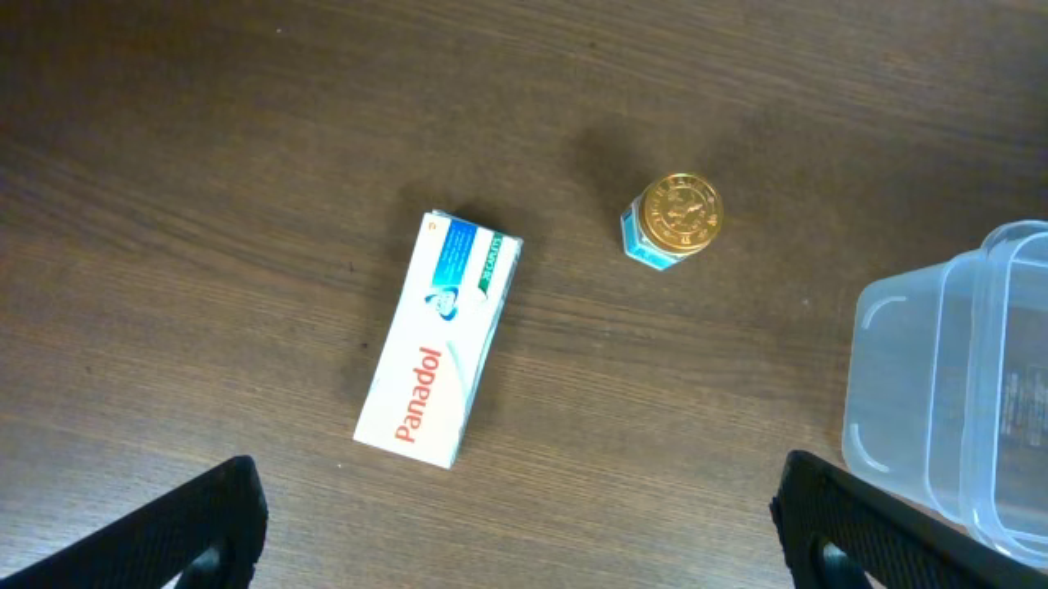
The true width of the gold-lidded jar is 3.8cm.
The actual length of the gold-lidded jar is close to 5.6cm.
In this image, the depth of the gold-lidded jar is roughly 25.5cm.
